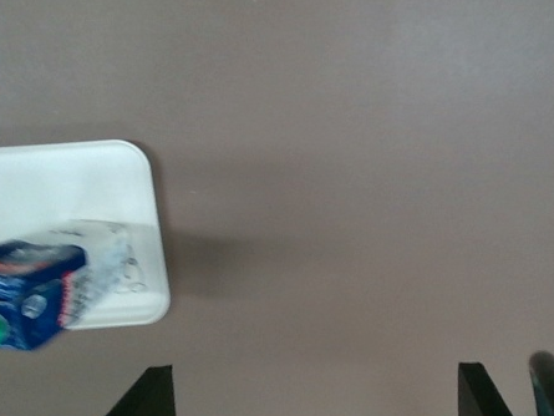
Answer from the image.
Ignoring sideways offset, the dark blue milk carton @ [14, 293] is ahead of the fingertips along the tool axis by 18.8 cm.
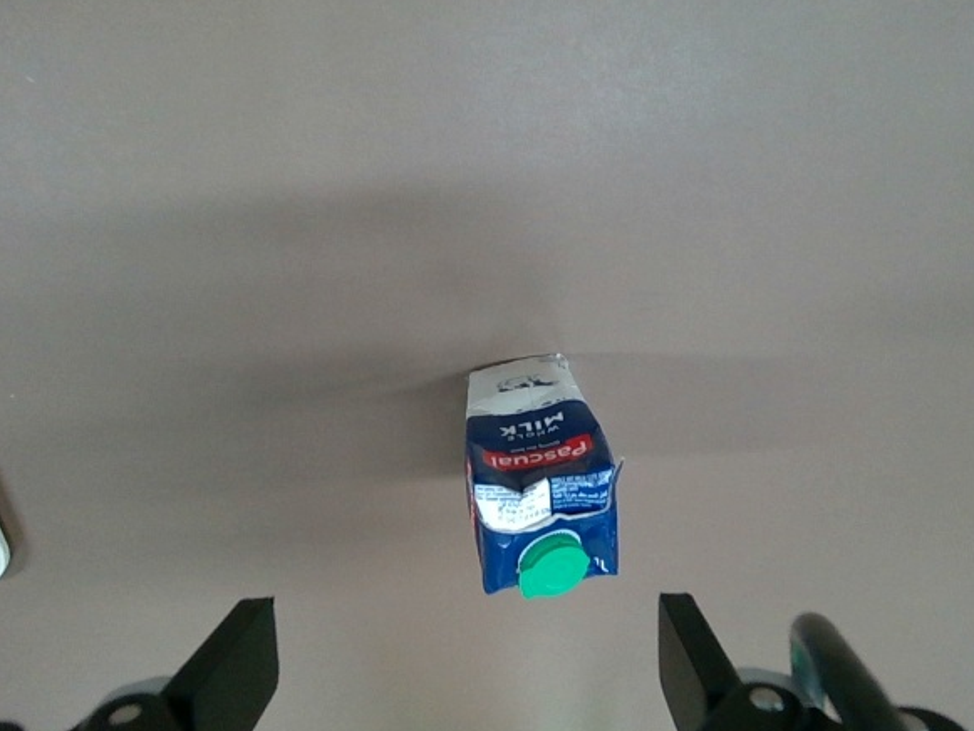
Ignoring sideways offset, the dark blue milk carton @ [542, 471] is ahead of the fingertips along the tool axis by 14.6 cm.
